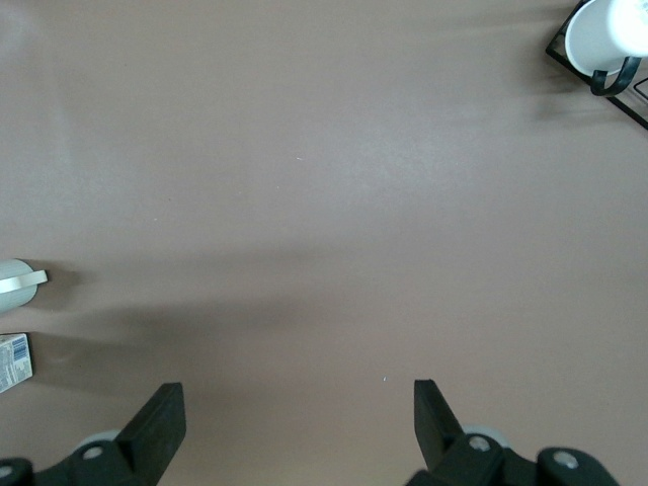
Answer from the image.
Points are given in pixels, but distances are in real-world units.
The point at (601, 275) and the point at (256, 36) sit about 24.8 inches from each other.
The point at (518, 68) and the point at (379, 366) sit about 19.3 inches from each other.
The point at (250, 210) and the point at (149, 52) sit about 10.7 inches from each other.
The depth at the point at (256, 36) is 22.1 inches.
